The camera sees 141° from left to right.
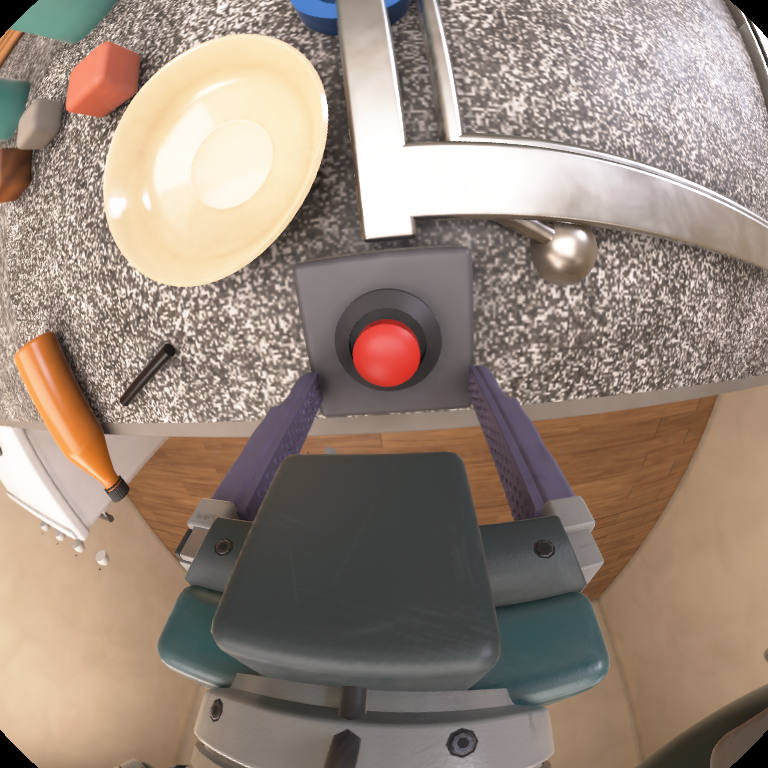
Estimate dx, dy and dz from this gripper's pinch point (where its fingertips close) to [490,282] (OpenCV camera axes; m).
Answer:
(0.061, -0.063, 0.012)

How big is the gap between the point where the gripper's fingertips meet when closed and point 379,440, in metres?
1.206

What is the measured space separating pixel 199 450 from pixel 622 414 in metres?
2.212

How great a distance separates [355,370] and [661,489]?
8.161 ft

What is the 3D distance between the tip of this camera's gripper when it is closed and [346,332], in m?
0.039

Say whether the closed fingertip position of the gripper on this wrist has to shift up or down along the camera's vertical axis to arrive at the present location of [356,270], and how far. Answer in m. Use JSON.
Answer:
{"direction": "up", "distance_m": 0.054}

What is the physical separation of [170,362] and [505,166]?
27.6 centimetres

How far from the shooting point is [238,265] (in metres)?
0.134

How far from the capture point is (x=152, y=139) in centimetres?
11.8

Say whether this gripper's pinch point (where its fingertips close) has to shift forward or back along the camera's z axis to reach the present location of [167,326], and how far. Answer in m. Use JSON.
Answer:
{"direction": "forward", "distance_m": 0.034}

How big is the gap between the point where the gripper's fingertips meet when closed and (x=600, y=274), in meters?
0.162

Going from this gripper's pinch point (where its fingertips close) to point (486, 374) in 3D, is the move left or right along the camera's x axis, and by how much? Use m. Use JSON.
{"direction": "right", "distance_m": 0.045}

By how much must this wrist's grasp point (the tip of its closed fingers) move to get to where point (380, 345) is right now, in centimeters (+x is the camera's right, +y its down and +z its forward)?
(-0.7, -1.6, -3.7)

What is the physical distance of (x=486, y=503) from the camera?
151.0 centimetres

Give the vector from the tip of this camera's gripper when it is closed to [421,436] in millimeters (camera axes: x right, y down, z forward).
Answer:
(157, 228, 1159)

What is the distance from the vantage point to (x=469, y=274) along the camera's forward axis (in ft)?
0.462

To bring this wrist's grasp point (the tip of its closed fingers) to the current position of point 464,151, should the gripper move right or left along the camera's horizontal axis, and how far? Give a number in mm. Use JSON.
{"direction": "right", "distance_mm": 36}

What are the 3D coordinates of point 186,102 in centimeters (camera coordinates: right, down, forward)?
(-12.6, -18.0, 11.1)

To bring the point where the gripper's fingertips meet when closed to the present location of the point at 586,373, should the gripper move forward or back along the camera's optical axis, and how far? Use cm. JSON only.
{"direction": "forward", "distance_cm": 3.5}

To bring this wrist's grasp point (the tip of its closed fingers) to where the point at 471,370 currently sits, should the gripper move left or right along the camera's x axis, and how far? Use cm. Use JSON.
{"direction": "right", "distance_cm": 4.0}
